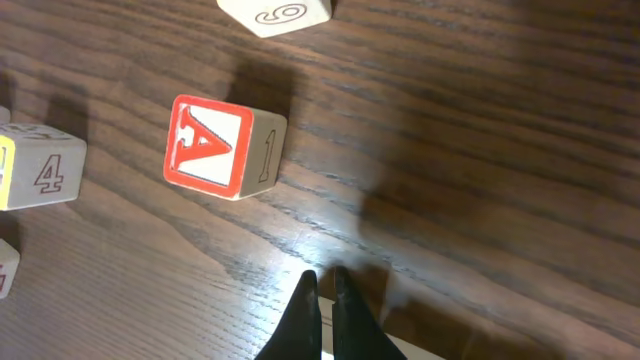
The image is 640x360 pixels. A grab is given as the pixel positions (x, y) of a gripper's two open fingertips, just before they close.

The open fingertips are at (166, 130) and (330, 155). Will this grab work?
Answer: Yes

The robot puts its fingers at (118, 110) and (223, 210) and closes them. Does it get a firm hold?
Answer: No

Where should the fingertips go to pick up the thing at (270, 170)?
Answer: [[160, 126], [334, 172]]

